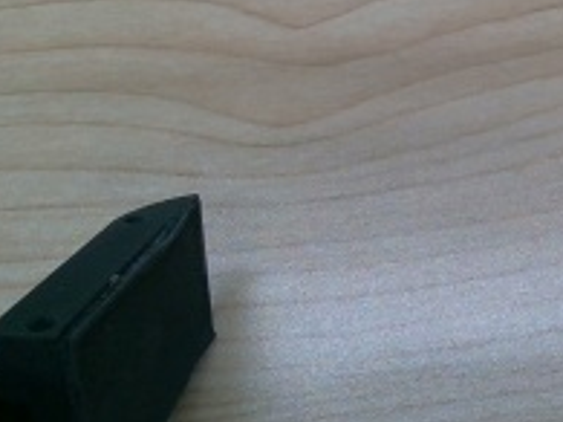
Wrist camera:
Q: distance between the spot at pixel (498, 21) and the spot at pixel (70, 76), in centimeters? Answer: Straight line: 9 cm.
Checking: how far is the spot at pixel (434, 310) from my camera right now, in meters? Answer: Around 0.10 m.
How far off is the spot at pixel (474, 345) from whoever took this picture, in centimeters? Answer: It's about 10 cm away.
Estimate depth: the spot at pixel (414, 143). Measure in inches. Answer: 5 in or so.
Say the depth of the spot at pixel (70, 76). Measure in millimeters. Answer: The depth is 137 mm.
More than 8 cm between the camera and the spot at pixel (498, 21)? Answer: yes
